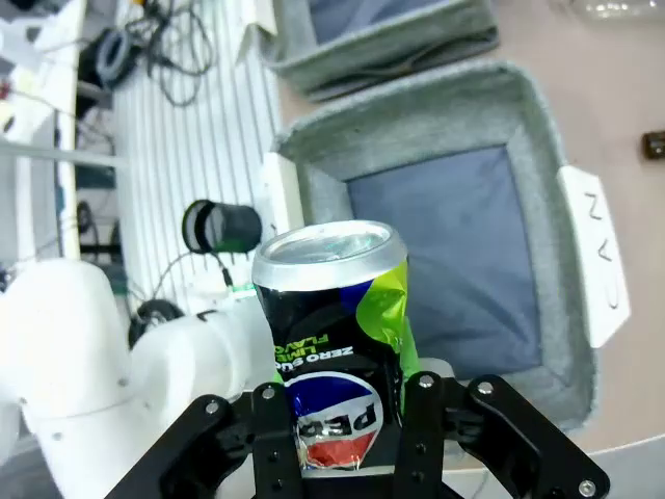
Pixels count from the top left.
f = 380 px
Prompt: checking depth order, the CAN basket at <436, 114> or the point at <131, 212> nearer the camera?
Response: Closer: the CAN basket at <436, 114>

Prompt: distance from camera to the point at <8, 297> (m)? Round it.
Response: The camera is 0.22 metres from the point at <8, 297>.

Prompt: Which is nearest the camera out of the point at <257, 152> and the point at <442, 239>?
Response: Going with the point at <442, 239>.

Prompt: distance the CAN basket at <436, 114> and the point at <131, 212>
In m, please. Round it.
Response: My estimate is 0.66 metres.

